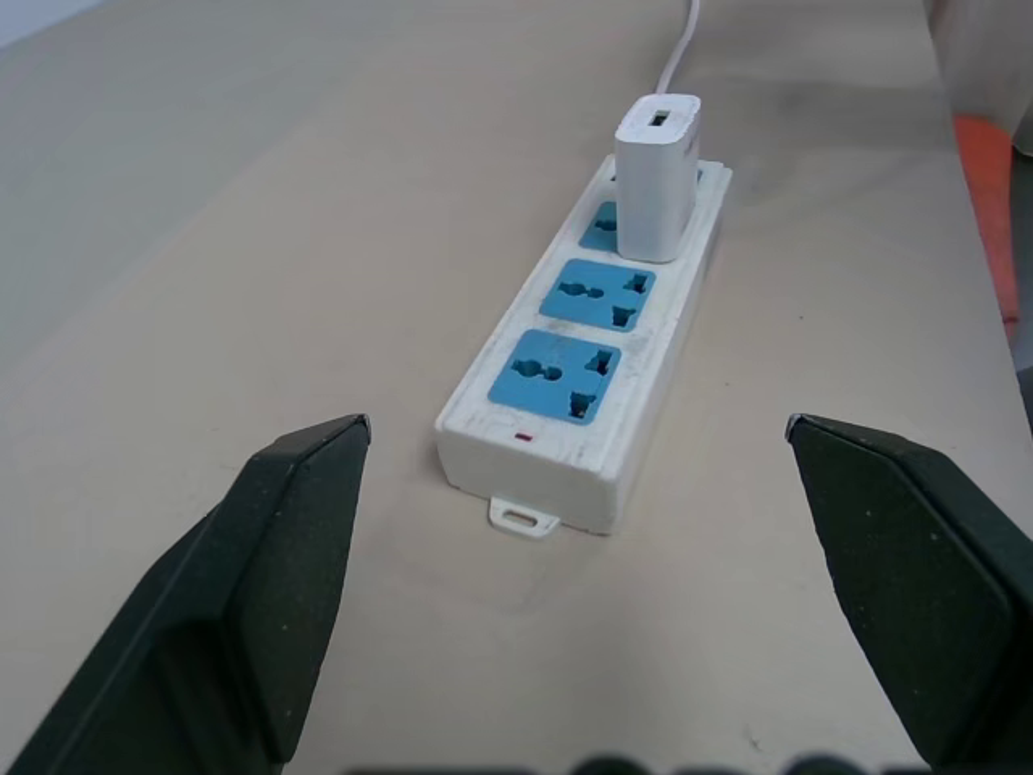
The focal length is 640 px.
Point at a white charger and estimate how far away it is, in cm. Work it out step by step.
Position in the image: (657, 133)
Edges: (653, 262), (658, 94)
Apparent size = √((658 - 653)² + (262 - 94)²) = 168 px
Actual size ≈ 5.7 cm
Depth = focal length · actual size / apparent size = 640 · 5.7 / 168 = 21.7 cm
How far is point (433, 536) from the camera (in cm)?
19.1
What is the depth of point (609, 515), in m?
0.180
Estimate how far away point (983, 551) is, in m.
0.062
